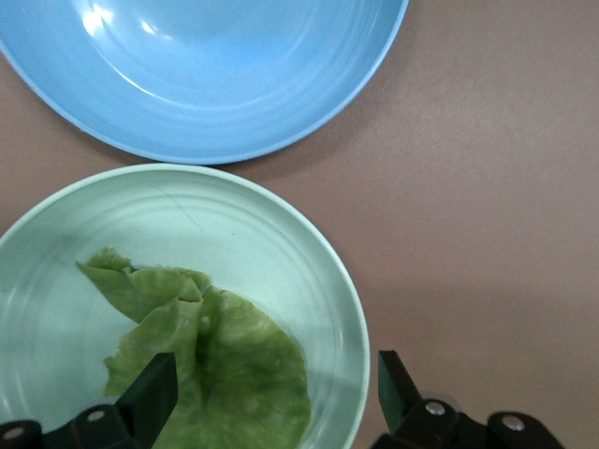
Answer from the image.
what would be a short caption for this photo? lettuce on a plate below the gripper
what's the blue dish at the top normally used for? it's normally used for serving or holding food.
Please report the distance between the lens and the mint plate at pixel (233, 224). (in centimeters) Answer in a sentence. The mint plate at pixel (233, 224) appears at a camera distance of 19.0cm.
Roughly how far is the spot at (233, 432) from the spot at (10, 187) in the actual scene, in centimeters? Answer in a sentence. In the real scene, the spot at (233, 432) and the spot at (10, 187) are separated by 17.6cm, point to point.
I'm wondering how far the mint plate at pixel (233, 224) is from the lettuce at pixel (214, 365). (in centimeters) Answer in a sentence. Between the lettuce at pixel (214, 365) and the mint plate at pixel (233, 224), the distance is 7.3cm.
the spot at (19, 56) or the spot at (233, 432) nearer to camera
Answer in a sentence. For the spot at (19, 56) versus the spot at (233, 432), closer to the camera is the spot at (19, 56).
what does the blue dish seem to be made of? shiny plastic, or maybe glazed ceramic
